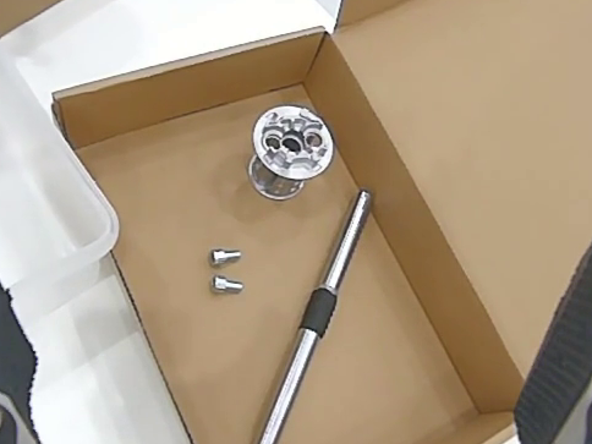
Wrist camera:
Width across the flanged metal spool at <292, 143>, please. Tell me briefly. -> Roughly 2.7 inches.
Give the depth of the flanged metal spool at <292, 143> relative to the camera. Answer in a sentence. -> It's about 16.7 inches away.
